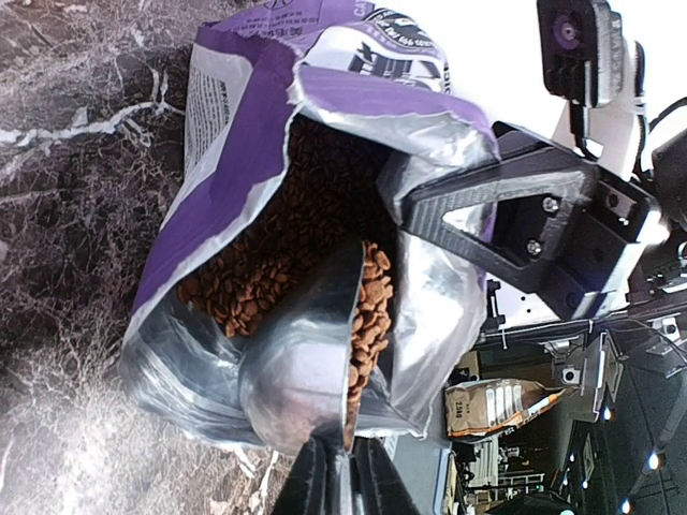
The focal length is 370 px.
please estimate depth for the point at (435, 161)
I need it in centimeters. Approximately 11.4 centimeters.
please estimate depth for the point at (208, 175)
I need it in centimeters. Approximately 11.3 centimeters.
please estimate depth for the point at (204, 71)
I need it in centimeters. Approximately 14.4 centimeters.
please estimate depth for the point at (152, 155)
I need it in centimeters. Approximately 18.2 centimeters.
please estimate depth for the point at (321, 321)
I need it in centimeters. Approximately 10.1 centimeters.
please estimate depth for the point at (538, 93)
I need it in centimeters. Approximately 51.1 centimeters.
